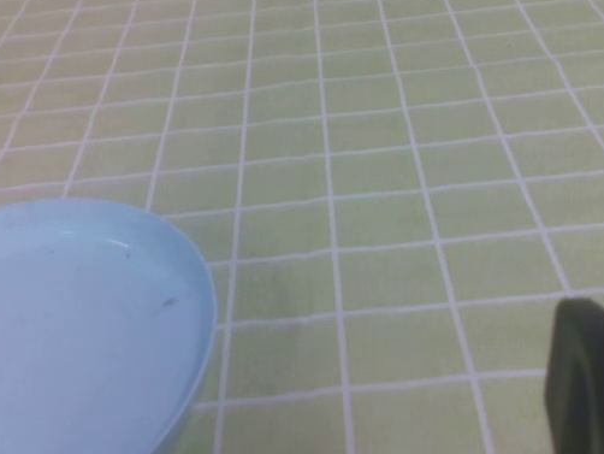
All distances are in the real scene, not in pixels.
the spot at (118, 25) ↔ the spot at (554, 145) distance:
33.3 cm
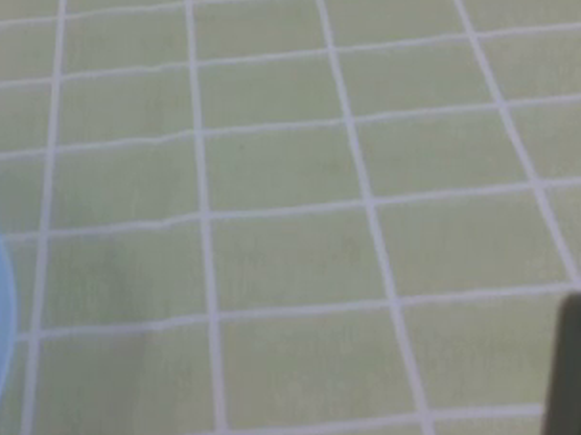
the spot at (353, 228) ↔ the spot at (194, 430) distance:
8.2 cm
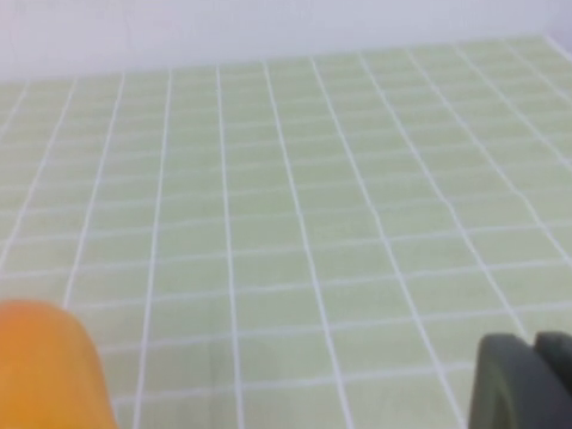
the spot at (509, 138) ↔ the spot at (469, 378) distance:
27.1 cm
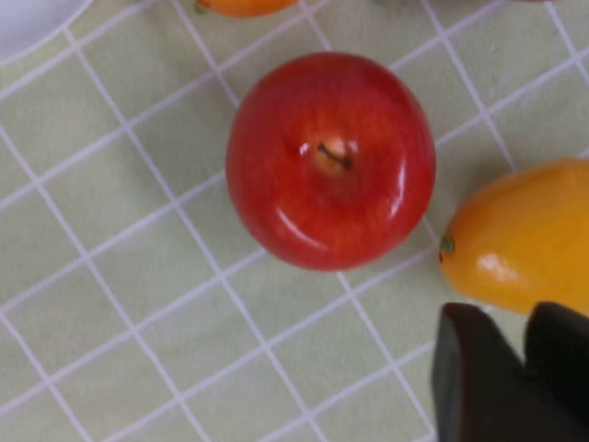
the spot at (409, 151) ↔ the spot at (214, 324) distance:
12.8 cm
